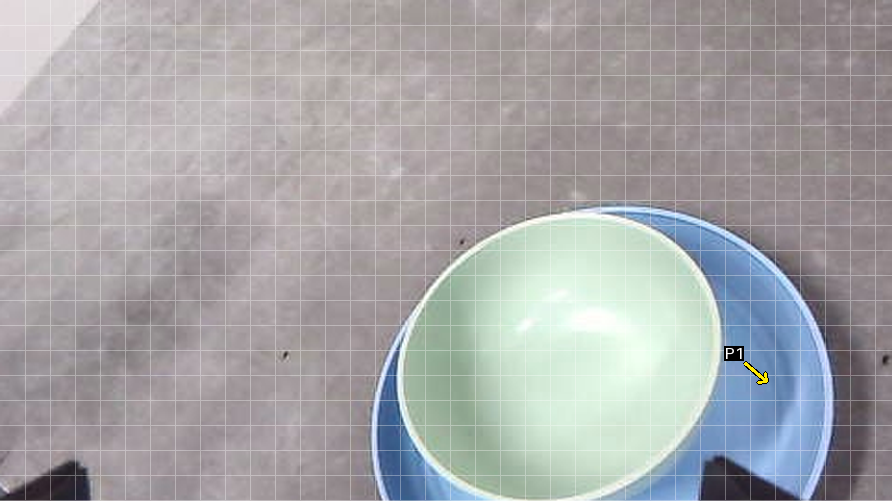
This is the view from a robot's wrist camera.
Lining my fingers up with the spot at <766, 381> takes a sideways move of 6.1 inches to the right.
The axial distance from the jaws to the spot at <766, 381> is 8.2 inches.
